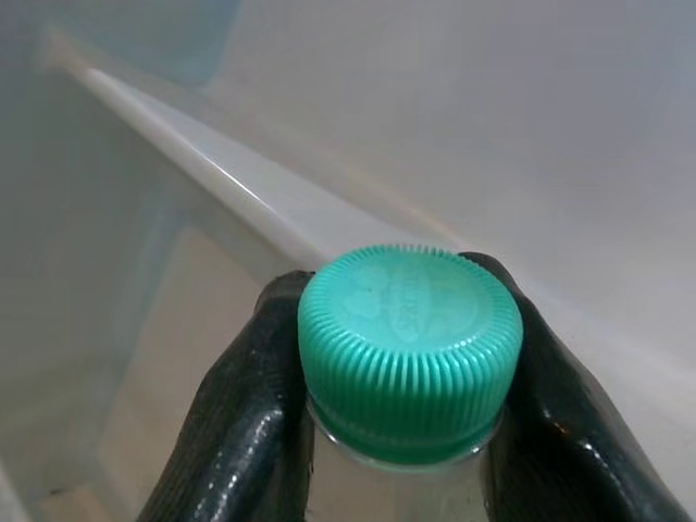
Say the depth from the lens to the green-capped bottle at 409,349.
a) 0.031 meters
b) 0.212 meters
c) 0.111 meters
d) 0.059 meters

d

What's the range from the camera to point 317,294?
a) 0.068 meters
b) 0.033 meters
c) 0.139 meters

a

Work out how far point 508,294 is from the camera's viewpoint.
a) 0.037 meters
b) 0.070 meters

b

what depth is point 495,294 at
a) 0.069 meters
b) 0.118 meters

a

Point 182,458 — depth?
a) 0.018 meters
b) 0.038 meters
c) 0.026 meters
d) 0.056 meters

d

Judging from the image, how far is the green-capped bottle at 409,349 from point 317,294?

0.017 meters

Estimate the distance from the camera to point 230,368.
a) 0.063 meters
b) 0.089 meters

a

